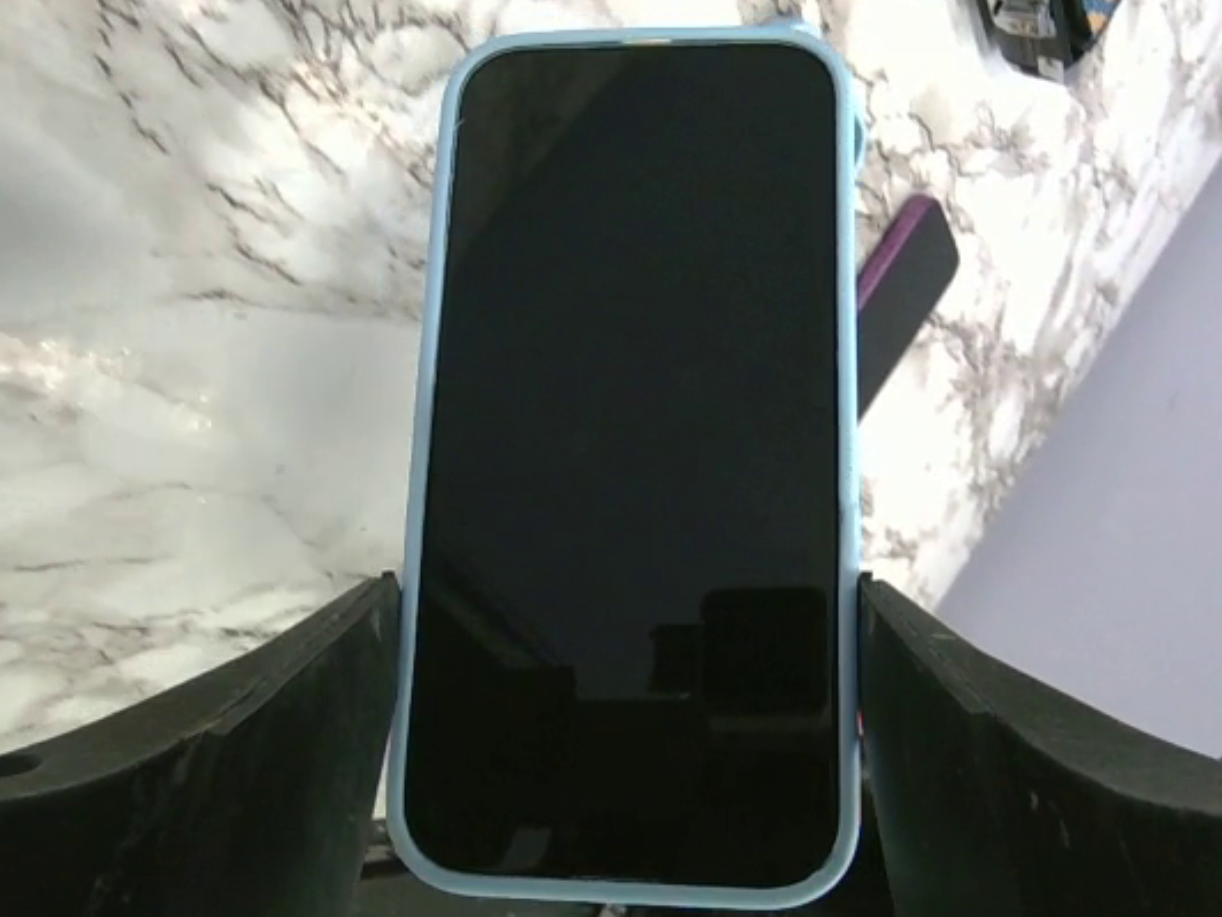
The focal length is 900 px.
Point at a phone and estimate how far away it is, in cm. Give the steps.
Location: (623, 729)
Opposite edges: (623, 31), (623, 902)
Apparent size = 902 − 31 = 871 px
Actual size ≈ 13.9 cm
Distance = focal length × actual size ÷ apparent size = 900 × 13.9 ÷ 871 = 14.4 cm
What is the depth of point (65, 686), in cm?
20.5
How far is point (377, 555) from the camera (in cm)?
26.0
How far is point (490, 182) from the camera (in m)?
0.149
